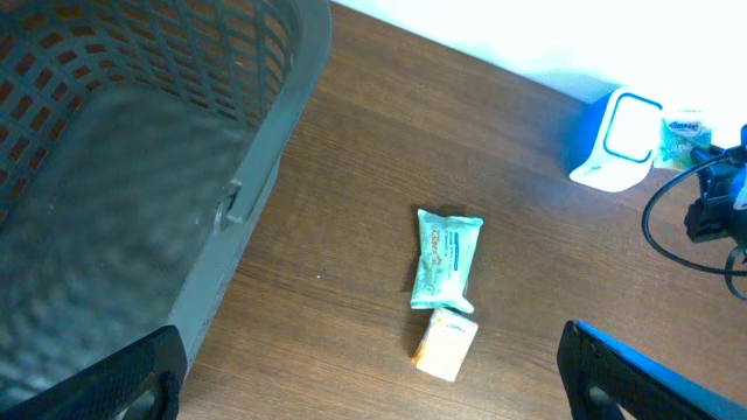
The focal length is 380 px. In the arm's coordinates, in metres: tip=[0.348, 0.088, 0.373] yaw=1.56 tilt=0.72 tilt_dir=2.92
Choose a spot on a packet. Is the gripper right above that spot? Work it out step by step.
Packet: pixel (449, 233)
Going straight down, the gripper lands at: (317, 314)
Gap right in the picture ≈ 0.165 m
Gap up in the picture ≈ 0.102 m
Picture right, in the arm's axes = (cos(yaw), sin(yaw)) = (cos(1.56), sin(1.56)) = (0.011, 1.000)
Picture up, in the arm's axes = (-sin(yaw), cos(yaw)) = (-1.000, 0.011)
Move = gap right × picture right + gap up × picture up = 0.165 × (0.011, 1.000) + 0.102 × (-1.000, 0.011) = (-0.100, 0.166) m
Goal = tip + move = (0.348, 0.088) + (-0.100, 0.166) = (0.248, 0.254) m
Length of the move = √((-0.100)² + 0.166²) = 0.194 m
Lined up (within 0.02 m)? 0.194 ≥ 0.02, so no
